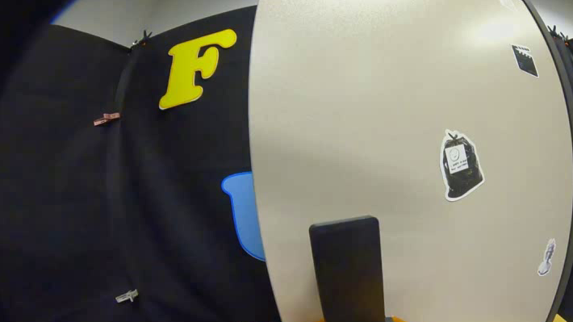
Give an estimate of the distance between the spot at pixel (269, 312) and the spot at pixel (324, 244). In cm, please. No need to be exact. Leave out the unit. 72
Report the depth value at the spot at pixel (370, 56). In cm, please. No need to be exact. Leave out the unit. 14
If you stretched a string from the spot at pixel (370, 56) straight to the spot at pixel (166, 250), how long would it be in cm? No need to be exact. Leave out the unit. 80
